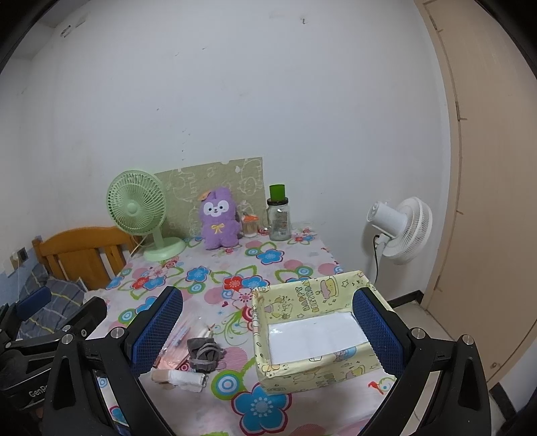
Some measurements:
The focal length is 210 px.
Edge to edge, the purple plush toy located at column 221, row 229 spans 12.5 centimeters.
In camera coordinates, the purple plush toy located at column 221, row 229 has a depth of 68.3 centimeters.
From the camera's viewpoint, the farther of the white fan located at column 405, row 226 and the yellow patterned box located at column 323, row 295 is the white fan.
